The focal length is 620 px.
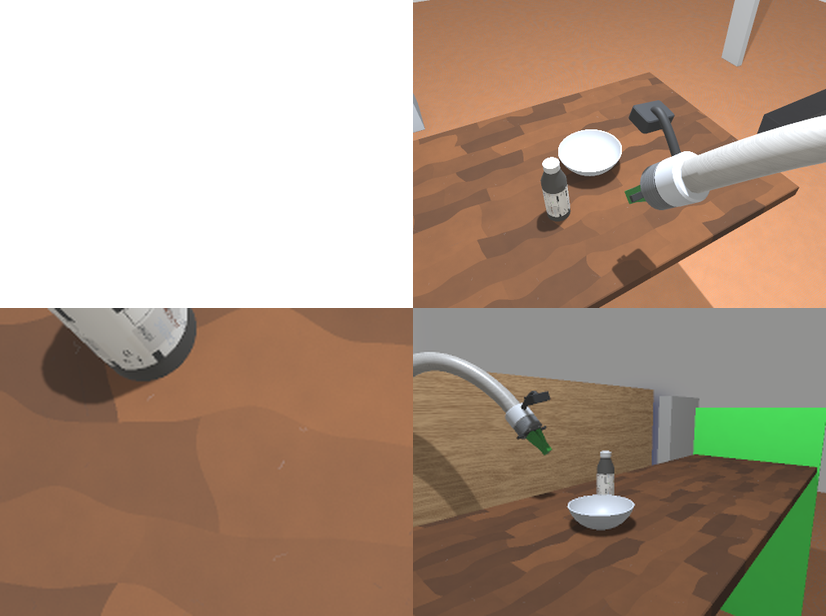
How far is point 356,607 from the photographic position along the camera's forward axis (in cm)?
24.8

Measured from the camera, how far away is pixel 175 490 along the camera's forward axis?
28.2 cm

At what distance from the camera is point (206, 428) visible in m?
0.285

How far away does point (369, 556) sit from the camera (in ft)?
0.827

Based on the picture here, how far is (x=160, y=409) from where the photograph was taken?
0.293m

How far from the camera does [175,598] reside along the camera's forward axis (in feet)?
0.885
